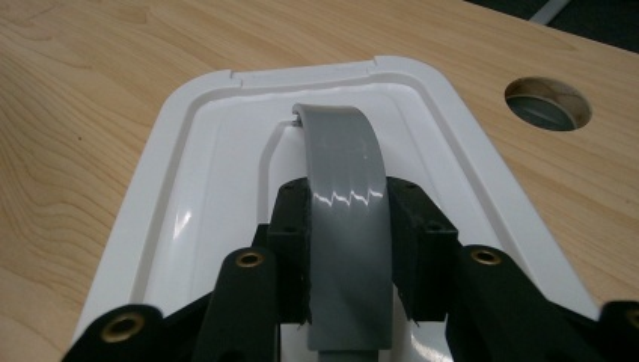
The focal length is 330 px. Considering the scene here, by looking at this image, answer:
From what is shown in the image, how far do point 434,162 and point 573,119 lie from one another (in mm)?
108

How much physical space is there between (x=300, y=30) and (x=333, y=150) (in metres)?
0.188

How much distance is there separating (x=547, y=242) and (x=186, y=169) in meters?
0.178

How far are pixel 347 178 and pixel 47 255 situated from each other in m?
0.159

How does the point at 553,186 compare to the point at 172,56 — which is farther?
the point at 172,56

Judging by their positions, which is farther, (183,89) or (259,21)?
(259,21)

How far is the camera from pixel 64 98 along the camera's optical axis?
0.225m

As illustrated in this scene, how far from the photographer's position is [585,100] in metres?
0.205

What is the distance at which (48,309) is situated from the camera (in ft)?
0.472

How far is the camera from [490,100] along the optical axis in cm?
20.8

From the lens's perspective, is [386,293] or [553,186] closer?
[386,293]

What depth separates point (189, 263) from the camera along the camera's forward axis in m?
0.145

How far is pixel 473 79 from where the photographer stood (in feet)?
0.722

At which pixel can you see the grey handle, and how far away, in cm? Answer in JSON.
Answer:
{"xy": [347, 219], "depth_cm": 9.0}

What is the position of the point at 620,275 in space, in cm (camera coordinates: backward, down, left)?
(-14.3, 4.1, -13.2)

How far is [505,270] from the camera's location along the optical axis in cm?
6.4

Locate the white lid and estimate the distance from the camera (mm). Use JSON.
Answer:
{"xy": [196, 187], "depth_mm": 169}

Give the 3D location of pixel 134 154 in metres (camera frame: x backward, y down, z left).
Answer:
(-0.193, -0.016, 0.109)

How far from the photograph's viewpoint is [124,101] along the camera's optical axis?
0.723 feet
